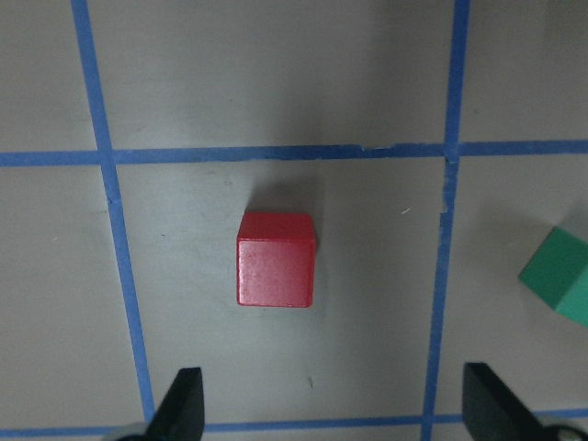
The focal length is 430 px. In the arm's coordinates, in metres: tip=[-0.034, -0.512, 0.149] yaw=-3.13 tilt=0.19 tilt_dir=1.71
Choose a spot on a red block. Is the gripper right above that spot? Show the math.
Red block: at (277, 243)
Going straight down, the gripper lands at: (312, 262)
Gap right in the picture ≈ -0.022 m
Gap up in the picture ≈ 0.013 m
Picture right, in the arm's axes = (cos(yaw), sin(yaw)) = (cos(-3.13), sin(-3.13)) = (-1.000, -0.012)
Picture up, in the arm's axes = (-sin(yaw), cos(yaw)) = (0.012, -1.000)
Move = gap right * picture right + gap up * picture up = -0.022 * (-1.000, -0.012) + 0.013 * (0.012, -1.000) = (0.022, -0.013) m
New position = tip + move = (-0.034, -0.512) + (0.022, -0.013) = (-0.012, -0.525) m
Length of the move = sqrt(0.022^2 + (-0.013)^2) = 0.026 m
Lined up (within 0.02 m)? 0.026 >= 0.02, so no
